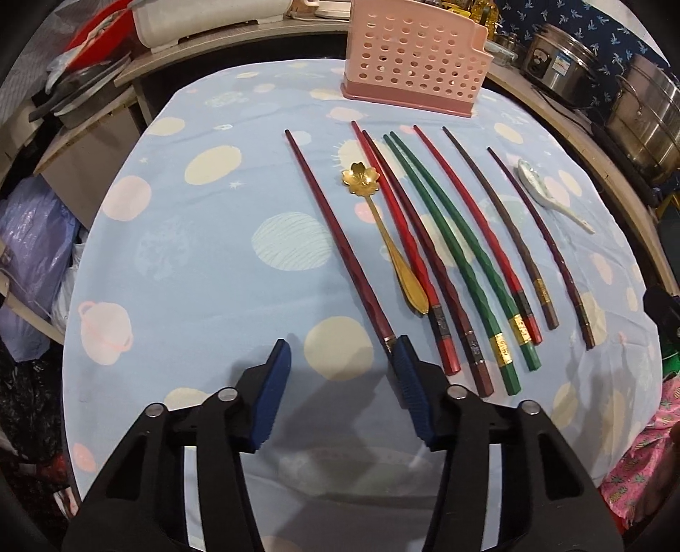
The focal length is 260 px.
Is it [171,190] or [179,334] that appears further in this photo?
[171,190]

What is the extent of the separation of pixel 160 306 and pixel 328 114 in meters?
0.238

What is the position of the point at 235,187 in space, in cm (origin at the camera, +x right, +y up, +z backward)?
(-7.8, 6.6, -17.7)

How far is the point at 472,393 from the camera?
2.86 inches

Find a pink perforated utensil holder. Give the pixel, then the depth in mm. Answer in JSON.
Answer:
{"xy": [415, 60], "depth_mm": 217}

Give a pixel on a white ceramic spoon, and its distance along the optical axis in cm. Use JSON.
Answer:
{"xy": [545, 195], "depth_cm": 21.3}

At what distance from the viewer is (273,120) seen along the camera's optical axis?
227mm

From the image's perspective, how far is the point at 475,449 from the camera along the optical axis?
0.051m

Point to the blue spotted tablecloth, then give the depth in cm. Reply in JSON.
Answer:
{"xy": [191, 263], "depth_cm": 14.4}

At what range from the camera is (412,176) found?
0.195 metres

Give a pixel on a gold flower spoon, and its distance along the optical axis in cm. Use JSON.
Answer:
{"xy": [385, 238], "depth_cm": 16.5}

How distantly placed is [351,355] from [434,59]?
12.75 inches

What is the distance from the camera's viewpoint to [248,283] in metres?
0.141

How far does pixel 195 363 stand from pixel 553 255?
0.917 feet

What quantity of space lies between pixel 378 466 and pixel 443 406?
0.059 meters

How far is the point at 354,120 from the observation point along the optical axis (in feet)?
0.774

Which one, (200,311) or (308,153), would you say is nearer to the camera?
(200,311)

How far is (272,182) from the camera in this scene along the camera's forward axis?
181mm

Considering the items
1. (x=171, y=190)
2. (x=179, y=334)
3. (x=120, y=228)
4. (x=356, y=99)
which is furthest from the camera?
(x=356, y=99)

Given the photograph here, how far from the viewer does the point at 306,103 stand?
250 millimetres

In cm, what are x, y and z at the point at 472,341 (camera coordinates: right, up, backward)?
(7.5, -3.7, -13.2)
